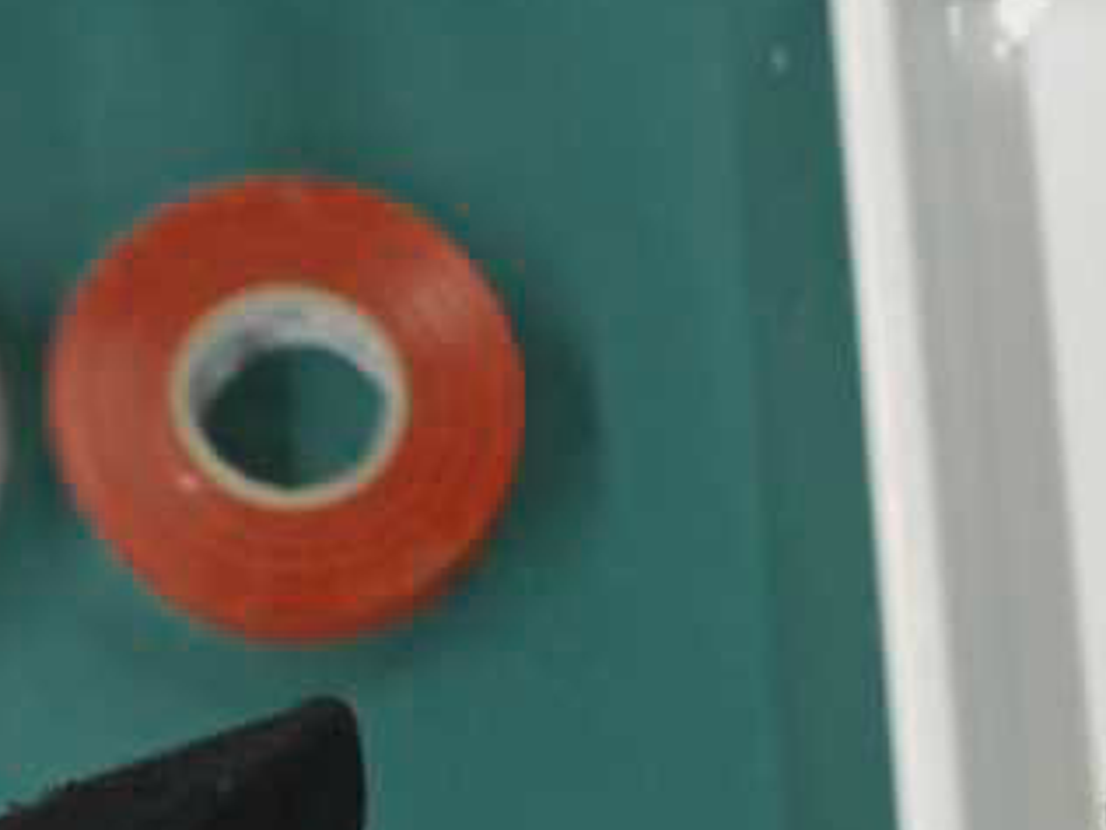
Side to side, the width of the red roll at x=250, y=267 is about 74 millimetres.
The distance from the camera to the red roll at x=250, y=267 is 364 millimetres.
